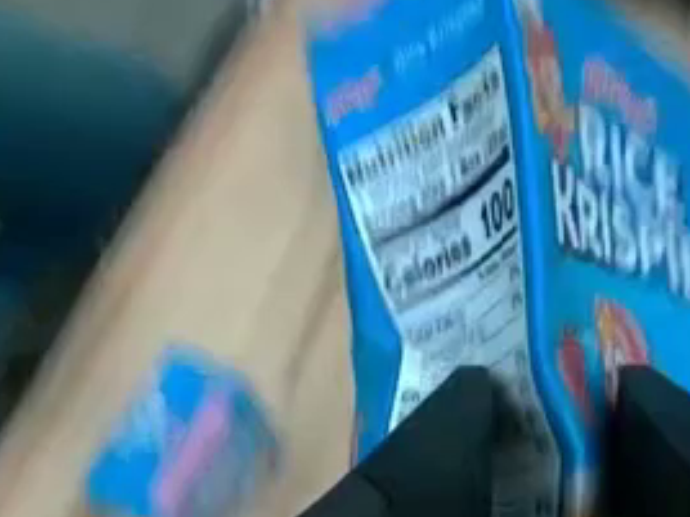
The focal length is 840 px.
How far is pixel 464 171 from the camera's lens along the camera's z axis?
0.108 m

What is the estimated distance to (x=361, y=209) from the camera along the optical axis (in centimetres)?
12.2

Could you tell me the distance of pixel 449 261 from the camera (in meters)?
0.107

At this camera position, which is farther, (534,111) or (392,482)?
(534,111)

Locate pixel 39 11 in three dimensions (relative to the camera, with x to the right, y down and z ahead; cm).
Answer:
(-61.1, -50.3, 179.8)

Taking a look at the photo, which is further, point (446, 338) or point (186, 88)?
point (186, 88)

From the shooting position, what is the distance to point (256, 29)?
63.3cm

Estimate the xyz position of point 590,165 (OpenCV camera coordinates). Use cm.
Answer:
(3.4, -1.3, 11.3)

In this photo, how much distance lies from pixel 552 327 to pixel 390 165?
3.6 centimetres

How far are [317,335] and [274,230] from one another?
80 millimetres

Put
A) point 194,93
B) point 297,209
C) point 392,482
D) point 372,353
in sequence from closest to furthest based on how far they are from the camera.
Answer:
point 392,482 < point 372,353 < point 297,209 < point 194,93

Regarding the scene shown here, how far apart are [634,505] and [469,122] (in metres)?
0.053

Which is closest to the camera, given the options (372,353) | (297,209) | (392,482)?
(392,482)

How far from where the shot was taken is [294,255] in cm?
55.1

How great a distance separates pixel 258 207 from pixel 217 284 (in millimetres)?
60

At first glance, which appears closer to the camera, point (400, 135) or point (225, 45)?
point (400, 135)

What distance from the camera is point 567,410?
0.093 m

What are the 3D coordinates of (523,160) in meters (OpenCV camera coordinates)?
(0.023, -0.012, 0.102)

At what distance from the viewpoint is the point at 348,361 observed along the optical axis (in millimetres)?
517

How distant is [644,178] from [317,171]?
458 mm

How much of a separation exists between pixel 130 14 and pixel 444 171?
70.46 inches

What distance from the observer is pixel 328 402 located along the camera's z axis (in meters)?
0.507

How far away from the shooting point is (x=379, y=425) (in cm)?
11.2
